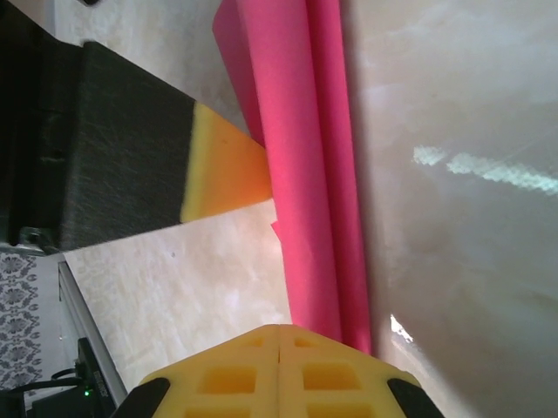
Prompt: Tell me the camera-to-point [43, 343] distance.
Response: Depth: 23.7 inches.

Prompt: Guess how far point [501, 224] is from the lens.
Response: 3.0 inches or so.

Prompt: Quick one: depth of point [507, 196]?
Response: I'd say 2.9 inches.

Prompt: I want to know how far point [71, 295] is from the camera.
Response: 20.8 inches.

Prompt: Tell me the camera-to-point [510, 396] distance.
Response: About 3.0 inches.

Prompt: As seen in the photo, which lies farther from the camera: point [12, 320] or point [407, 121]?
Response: My answer is point [12, 320].

